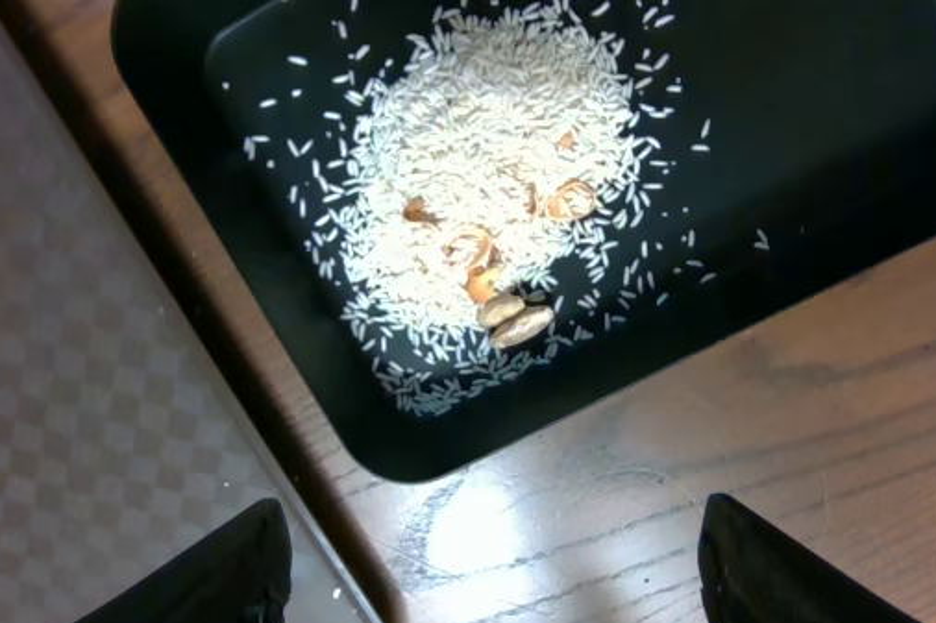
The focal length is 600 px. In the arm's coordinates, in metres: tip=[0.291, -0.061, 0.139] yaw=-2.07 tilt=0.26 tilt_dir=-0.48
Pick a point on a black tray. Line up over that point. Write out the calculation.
Black tray: at (877, 141)
Where the gripper would land: (486, 354)
Gap right in the image ≈ 0.146 m
Gap up in the image ≈ 0.083 m
Image right, in the arm's axes = (cos(yaw), sin(yaw)) = (cos(-2.07), sin(-2.07)) = (-0.479, -0.878)
Image up, in the arm's axes = (-sin(yaw), cos(yaw)) = (0.878, -0.479)
Move = gap right × image right + gap up × image up = 0.146 × (-0.479, -0.878) + 0.083 × (0.878, -0.479) = (0.003, -0.168) m
New position = tip + move = (0.291, -0.061) + (0.003, -0.168) = (0.294, -0.229) m
Distance to move = √(0.003² + (-0.168)²) = 0.168 m
Lined up before moving (within 0.02 m)? 0.168 ≥ 0.02, so no
